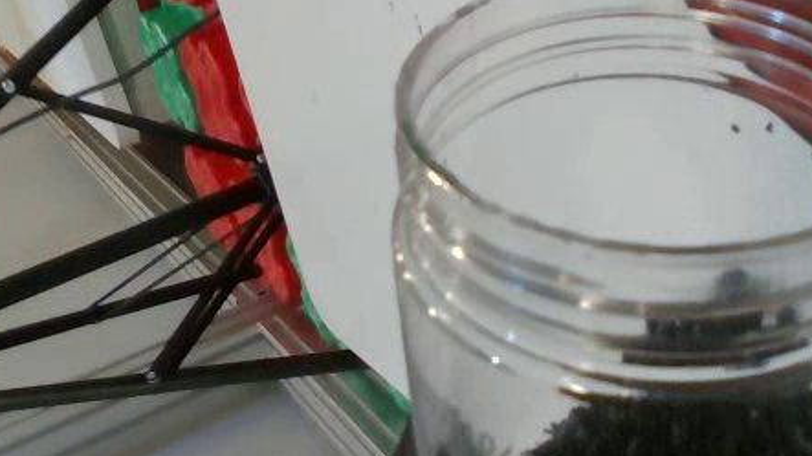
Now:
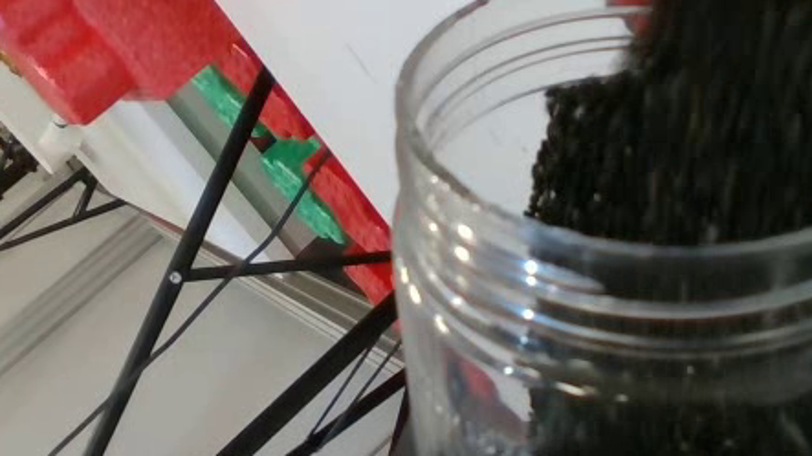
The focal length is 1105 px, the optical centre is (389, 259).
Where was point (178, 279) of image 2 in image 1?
[11, 89]
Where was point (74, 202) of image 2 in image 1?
out of view
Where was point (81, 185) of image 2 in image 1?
out of view
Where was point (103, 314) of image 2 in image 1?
out of view
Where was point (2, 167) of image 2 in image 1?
out of view
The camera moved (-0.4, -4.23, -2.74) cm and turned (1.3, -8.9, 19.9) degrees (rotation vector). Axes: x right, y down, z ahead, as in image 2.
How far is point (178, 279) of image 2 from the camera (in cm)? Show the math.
In image 1: (11, 89)
Lens distortion: small
With the camera's turn undone = (11, 89) rotated by (-1.3, 8.9, -19.9) degrees = (163, 225)
Parallax in y = 225 - 279 = -54 px
Pixels from centre = 225 - 259 = -34 px
Depth = (focal length · move down - pixels from centre · move ahead) / parallax = (1105 · (-4.23) - (-34) · (-2.74)) / (-54) = (-4674.15 - 93.16) / (-54) = -4767.31 / (-54) = 88.3 cm
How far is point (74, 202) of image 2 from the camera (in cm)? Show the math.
In image 1: out of view, so can't triangulate
Depth by eye ≈ 294.1 cm
